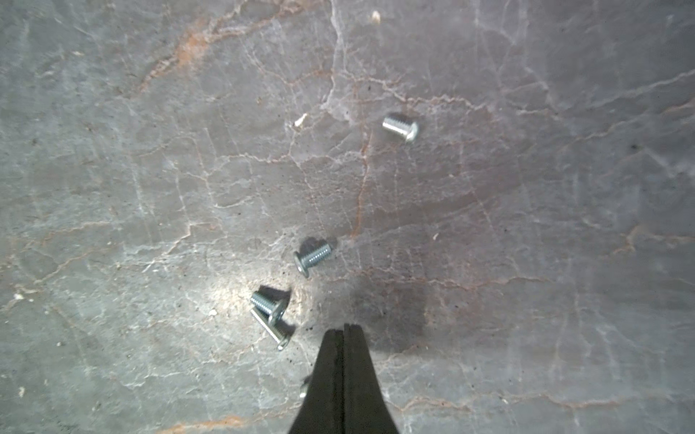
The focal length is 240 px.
planar gripper move to the screw at (305, 261): 1.7 cm to the left; 2.3 cm up
forward end effector travel left to the screw at (305, 261): 2.1 cm
